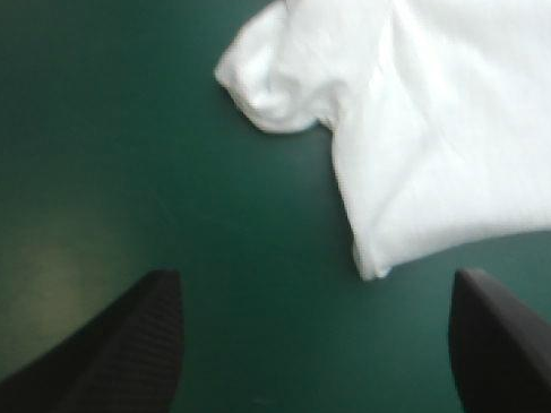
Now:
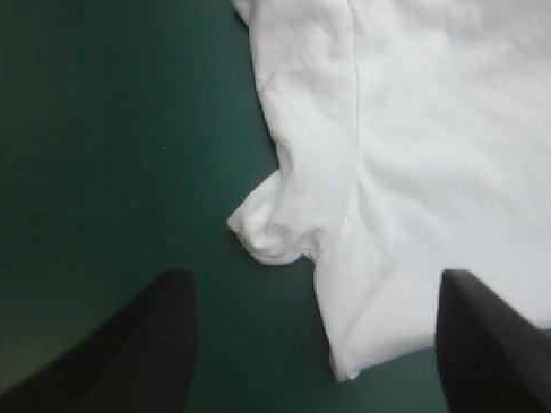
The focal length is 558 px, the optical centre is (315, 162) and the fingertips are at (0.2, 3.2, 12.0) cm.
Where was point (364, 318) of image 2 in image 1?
[398, 202]
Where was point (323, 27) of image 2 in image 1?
out of view
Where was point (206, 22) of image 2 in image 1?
out of view
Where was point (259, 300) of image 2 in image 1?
[261, 175]
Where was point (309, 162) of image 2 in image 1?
out of view
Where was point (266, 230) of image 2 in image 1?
[267, 83]
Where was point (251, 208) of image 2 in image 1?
[246, 53]
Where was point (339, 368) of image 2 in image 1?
[366, 263]
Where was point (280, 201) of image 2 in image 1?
[285, 43]
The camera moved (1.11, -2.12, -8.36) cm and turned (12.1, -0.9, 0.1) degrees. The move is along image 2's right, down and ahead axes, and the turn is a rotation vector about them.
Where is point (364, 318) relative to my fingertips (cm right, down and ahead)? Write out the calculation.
Same point in image 1: (398, 202)
Lens distortion: small
With the camera's turn undone = (398, 202) rotated by (-12.1, 0.9, -0.1) degrees = (411, 324)
Disparity in x = 411 - 364 = 47 px
Pixels from centre = 411 - 315 = 96 px
Depth = (focal length × move right - pixels from centre × move ahead) / disparity = (558 × 1.11 - 96 × (-8.36)) / 47 = (619.38 - (-802.56)) / 47 = 1421.94 / 47 = 30.3 cm
Right of the camera = (x - centre x) × depth / focal length = (364 - 315) × 30.3 / 558 = 2.7 cm
Down from the camera = (y - centre y) × depth / focal length = (318 - 162) × 30.3 / 558 = 8.5 cm
Offset = (right, down, depth) - fingertips = (2.7, 8.5, 30.3) - (0.2, 3.2, 12.0) = (2.5, 5.3, 18.3) cm
If I closed now, would that point be between the fingertips? no
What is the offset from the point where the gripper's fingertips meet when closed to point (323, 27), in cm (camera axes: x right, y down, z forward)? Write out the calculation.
Same point in image 1: out of view, so can't triangulate
Depth by eye ≈ 34.1 cm
Right of the camera = (x - centre x) × depth / focal length = (323 - 315) × 34.1 / 558 = 0.5 cm
Down from the camera = (y - centre y) × depth / focal length = (27 - 162) × 34.1 / 558 = -8.2 cm
Offset = (right, down, depth) - fingertips = (0.5, -8.2, 34.1) - (0.2, 3.2, 12.0) = (0.3, -11.4, 22.1) cm
If I closed now, would that point be between the fingertips? no
